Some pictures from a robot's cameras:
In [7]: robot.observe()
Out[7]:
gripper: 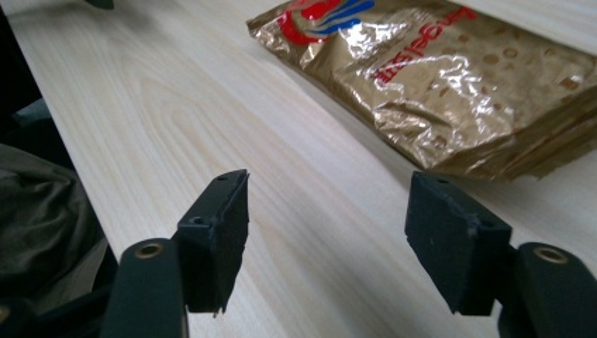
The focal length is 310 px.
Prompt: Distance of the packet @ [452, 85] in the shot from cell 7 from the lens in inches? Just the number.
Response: 5.4

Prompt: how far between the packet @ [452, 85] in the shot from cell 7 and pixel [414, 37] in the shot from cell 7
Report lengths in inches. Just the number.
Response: 1.4

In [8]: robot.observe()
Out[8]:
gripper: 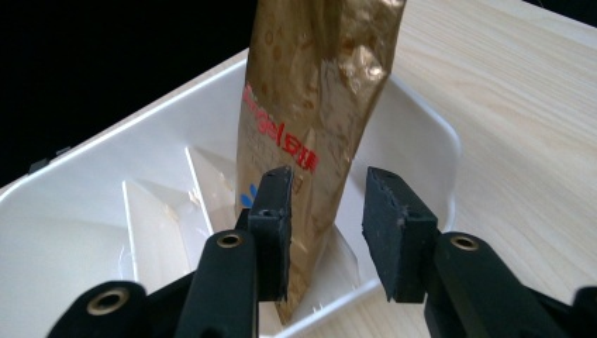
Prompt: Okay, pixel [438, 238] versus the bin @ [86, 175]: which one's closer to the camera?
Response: pixel [438, 238]

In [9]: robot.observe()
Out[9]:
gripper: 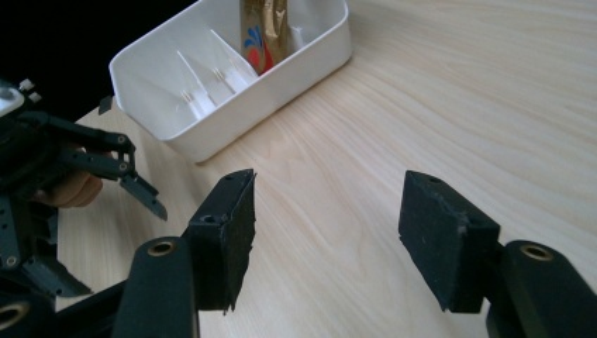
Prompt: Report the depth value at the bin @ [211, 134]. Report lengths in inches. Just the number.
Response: 11.6

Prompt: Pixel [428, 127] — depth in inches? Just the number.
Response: 9.8

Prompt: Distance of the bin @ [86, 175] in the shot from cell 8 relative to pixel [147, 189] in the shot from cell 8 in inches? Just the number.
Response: 1.5

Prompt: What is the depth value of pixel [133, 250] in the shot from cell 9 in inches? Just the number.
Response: 11.3

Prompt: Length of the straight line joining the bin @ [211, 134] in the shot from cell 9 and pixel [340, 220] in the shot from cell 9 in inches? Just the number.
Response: 5.9

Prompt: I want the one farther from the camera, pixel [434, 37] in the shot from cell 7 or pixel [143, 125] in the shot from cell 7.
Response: pixel [143, 125] in the shot from cell 7

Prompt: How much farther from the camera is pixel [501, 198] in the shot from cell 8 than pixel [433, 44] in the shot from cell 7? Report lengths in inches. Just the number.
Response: 1.7

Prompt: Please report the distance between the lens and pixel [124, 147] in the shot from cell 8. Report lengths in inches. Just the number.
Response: 7.6

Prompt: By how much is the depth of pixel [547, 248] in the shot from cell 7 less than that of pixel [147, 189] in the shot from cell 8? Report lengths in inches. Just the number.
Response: 6.2

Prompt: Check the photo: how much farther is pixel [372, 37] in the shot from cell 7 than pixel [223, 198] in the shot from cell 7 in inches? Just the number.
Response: 3.3

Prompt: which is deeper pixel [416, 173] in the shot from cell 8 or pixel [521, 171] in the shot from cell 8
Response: pixel [521, 171] in the shot from cell 8

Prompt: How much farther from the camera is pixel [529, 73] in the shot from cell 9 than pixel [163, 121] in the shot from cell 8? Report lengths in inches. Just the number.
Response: 2.0

